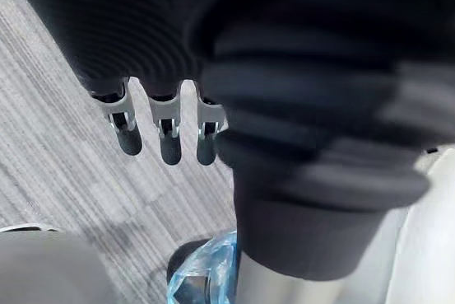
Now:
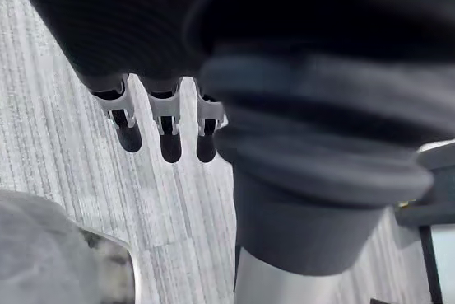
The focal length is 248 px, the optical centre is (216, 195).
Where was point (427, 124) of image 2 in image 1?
on the gripper
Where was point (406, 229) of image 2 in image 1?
hidden
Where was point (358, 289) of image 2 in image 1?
hidden
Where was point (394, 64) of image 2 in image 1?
on the gripper
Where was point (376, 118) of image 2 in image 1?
on the gripper
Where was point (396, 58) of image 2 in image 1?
on the gripper
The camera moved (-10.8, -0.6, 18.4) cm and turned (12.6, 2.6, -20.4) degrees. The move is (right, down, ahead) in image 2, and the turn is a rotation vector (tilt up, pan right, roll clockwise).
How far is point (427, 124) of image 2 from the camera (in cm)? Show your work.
Same point in image 1: it moves with the camera, so can't triangulate
Depth ~ 4.5 cm
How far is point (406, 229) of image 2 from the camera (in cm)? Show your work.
Same point in image 1: hidden, so can't triangulate
Depth ~ 108.1 cm
